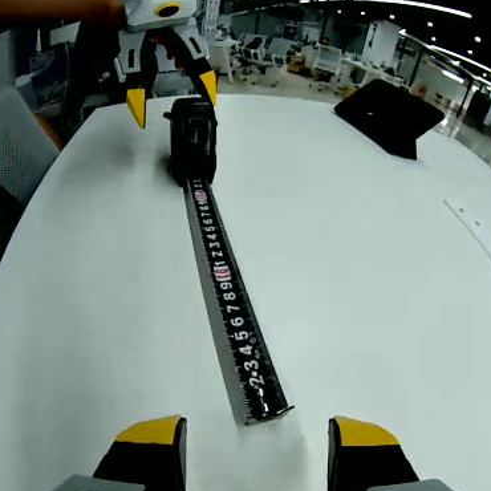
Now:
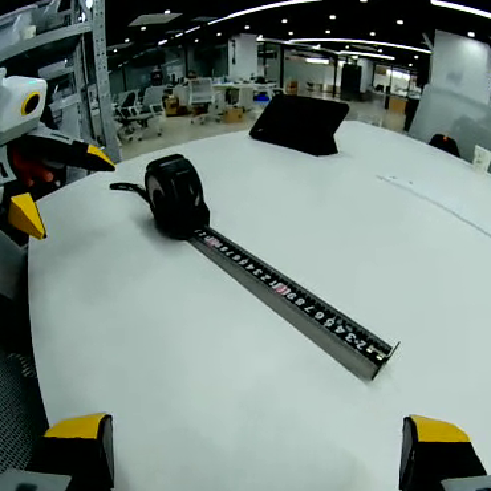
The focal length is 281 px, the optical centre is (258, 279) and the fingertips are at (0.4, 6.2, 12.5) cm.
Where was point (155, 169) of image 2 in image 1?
[179, 106]
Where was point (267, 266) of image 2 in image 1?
[227, 242]
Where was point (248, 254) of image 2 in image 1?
[220, 222]
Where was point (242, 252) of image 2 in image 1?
[216, 218]
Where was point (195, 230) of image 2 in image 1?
[194, 179]
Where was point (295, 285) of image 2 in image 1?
[237, 276]
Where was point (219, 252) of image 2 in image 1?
[196, 210]
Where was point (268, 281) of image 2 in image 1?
[216, 260]
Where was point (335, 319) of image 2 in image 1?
[250, 334]
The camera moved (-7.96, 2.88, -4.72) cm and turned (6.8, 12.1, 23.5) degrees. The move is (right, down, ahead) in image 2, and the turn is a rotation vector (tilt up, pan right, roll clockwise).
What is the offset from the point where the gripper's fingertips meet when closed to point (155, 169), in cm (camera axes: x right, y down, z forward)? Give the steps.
In image 1: (179, 106)
Lens distortion: too large to triangulate
Depth ~ 28.1 cm
Right of the camera ~ -11.4 cm
Down from the camera ~ -12.3 cm
Offset = (right, down, depth) - fingertips = (-11.4, -12.3, 28.1) - (0.4, 6.2, 12.5) = (-11.8, -18.5, 15.6) cm
Between the fingers? no
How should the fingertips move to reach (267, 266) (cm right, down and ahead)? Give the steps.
In image 1: (227, 242)
Lens distortion: small
Corrected for the turn = (227, 242) rotated by (-6.8, -12.1, -23.5) degrees = (160, 302)
Parallax in x = 160 - 267 = -107 px
Pixels from centre = 160 - 258 = -98 px
Depth = (focal length * move right - pixels from centre * move ahead) / parallax = (281 * (-7.96) - (-98) * (-4.72)) / (-107) = (-2236.76 - 462.56) / (-107) = -2699.32 / (-107) = 25.2 cm
Right of the camera = (x - centre x) * depth / focal length = (267 - 258) * 25.2 / 281 = 0.8 cm
Down from the camera = (y - centre y) * depth / focal length = (266 - 279) * 25.2 / 281 = -1.2 cm
Offset = (right, down, depth) - fingertips = (0.8, -1.2, 25.2) - (0.4, 6.2, 12.5) = (0.4, -7.4, 12.7) cm
Between the fingers? no
